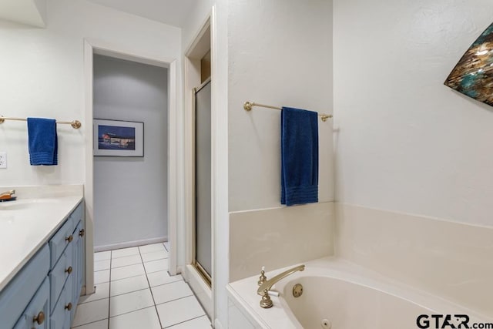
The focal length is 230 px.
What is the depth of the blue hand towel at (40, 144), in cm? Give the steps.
Opposite edges: (41, 118), (43, 165)
Real size ≈ 35.4 cm
Size in the image = √((43 − 41)² + (165 − 118)²) = 47 px
Depth = focal length × real size ÷ size in the image = 230 × 35.4 ÷ 47 = 173.2 cm
